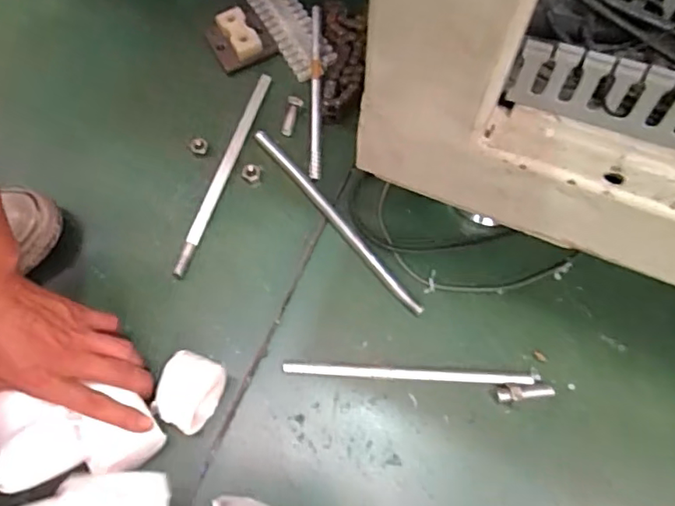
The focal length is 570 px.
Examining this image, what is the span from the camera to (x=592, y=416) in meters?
0.51

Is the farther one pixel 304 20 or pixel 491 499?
pixel 304 20

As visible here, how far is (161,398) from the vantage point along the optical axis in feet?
1.54

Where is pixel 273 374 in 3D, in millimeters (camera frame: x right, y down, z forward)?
(-59, 111, 520)

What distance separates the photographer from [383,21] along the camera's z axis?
1.038ft

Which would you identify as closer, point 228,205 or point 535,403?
point 535,403

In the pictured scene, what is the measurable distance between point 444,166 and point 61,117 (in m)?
0.47

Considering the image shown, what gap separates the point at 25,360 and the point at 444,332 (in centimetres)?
35.2

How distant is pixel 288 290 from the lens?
55.5 cm

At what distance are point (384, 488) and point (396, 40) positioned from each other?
35.4cm

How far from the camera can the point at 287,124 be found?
2.036 ft

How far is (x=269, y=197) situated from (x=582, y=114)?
0.32m

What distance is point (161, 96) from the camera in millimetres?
647

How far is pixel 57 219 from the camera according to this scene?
554 millimetres

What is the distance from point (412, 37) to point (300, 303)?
301mm

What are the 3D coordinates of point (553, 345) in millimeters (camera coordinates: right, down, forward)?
(193, 83, 528)

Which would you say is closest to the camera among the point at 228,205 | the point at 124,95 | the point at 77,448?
the point at 77,448

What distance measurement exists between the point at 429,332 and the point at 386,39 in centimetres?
29.1

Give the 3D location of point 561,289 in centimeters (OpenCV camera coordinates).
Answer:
(20.8, 3.4, 54.7)

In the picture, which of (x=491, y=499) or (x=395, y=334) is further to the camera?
(x=395, y=334)

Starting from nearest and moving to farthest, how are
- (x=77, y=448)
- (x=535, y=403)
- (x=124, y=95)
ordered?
(x=77, y=448) < (x=535, y=403) < (x=124, y=95)

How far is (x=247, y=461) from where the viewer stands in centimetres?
49.4

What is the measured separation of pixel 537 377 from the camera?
514mm
